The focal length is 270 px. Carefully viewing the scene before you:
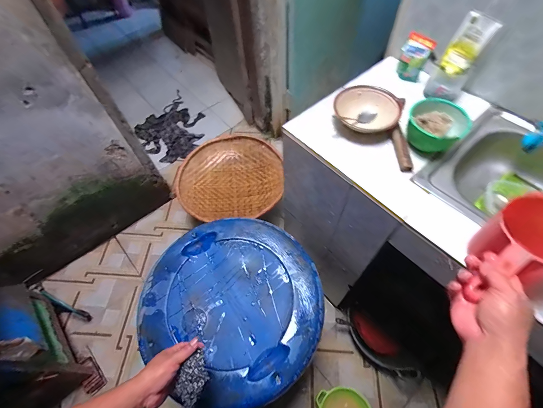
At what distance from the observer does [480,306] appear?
355mm

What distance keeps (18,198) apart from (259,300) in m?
1.025

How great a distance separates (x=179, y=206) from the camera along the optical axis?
1.645 m

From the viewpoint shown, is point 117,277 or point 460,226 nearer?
point 460,226

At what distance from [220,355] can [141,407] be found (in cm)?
27.3

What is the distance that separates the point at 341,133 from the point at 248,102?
52.90 inches

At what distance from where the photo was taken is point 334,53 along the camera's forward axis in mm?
1651

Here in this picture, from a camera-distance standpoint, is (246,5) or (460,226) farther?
(246,5)

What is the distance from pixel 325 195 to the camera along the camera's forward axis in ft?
2.658

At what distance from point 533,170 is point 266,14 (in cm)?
123.8

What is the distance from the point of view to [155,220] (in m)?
1.604

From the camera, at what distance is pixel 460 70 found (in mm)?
735

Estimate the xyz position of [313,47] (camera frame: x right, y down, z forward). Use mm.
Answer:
(240, -891, 1548)

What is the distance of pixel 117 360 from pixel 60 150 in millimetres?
946

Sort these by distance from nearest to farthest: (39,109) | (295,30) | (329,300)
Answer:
1. (39,109)
2. (329,300)
3. (295,30)

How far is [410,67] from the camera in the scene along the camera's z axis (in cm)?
81.1

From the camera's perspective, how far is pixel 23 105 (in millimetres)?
889

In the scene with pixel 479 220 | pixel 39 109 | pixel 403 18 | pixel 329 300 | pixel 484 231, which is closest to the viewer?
pixel 484 231

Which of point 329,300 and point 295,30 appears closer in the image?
point 329,300

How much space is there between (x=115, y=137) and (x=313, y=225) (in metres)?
0.950

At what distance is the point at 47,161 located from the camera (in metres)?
1.053

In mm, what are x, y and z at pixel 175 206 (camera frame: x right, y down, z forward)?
(-584, 14, 1647)

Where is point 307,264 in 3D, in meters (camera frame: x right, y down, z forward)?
(0.114, 0.192, 0.857)
